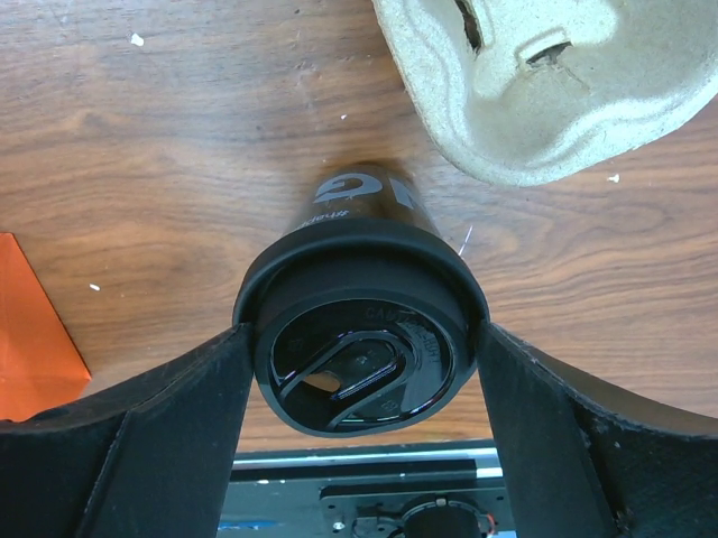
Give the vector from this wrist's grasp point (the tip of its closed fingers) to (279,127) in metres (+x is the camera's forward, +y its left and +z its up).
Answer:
(0.057, 0.040, 0.088)

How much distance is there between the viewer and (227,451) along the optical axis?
0.12 m

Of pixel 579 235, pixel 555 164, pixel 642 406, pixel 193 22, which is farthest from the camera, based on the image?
pixel 579 235

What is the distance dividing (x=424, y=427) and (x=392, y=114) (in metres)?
0.23

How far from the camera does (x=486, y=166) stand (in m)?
0.15

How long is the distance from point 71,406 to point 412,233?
0.09 meters

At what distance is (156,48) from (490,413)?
196mm

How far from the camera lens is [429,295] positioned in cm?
12.8

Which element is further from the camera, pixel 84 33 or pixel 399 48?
pixel 84 33

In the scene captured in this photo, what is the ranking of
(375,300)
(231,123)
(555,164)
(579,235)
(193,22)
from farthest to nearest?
(579,235) > (231,123) > (193,22) > (555,164) > (375,300)

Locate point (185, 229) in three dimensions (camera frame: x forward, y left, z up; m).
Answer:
(0.235, 0.097, 0.025)

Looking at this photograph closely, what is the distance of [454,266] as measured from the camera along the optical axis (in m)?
0.14

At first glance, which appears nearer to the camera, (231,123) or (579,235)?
(231,123)

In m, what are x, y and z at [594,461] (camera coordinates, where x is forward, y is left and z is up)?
(0.071, -0.037, -0.030)

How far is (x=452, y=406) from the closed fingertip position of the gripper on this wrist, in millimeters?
197

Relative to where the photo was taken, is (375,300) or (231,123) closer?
(375,300)

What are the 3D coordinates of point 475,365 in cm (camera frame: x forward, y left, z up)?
(14.7, -3.6, -3.0)

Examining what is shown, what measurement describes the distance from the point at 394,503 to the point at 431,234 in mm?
306

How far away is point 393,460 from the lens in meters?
0.36

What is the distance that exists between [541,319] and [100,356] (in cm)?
28.4

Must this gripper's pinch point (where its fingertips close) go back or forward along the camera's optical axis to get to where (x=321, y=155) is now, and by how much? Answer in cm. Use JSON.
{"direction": "forward", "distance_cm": 6.6}

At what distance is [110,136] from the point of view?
20.7 centimetres

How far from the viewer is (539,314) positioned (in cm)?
27.4

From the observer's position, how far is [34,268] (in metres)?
0.25

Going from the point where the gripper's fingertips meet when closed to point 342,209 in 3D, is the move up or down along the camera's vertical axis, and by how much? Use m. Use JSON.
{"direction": "up", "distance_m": 0.041}

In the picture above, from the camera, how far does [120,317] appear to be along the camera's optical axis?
26.7 cm

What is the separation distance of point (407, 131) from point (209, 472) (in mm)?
166
